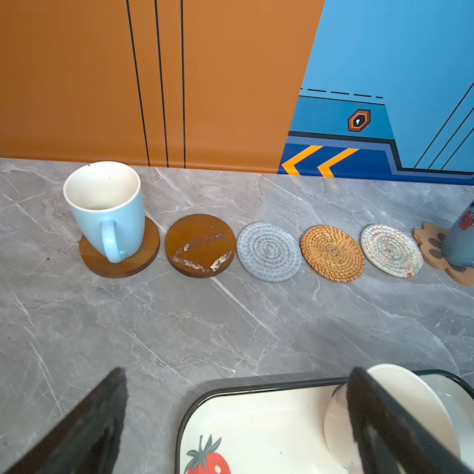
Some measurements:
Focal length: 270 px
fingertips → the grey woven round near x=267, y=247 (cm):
33.7
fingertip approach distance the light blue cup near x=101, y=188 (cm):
27.3
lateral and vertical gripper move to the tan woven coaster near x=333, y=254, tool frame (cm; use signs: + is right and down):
[16.1, 13.8]
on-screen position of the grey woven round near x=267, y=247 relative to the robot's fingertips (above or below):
above
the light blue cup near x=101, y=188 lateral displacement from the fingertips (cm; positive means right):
-17.3
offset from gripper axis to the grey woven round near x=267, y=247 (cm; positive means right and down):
[5.1, 12.4]
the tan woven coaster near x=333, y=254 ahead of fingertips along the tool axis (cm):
31.3
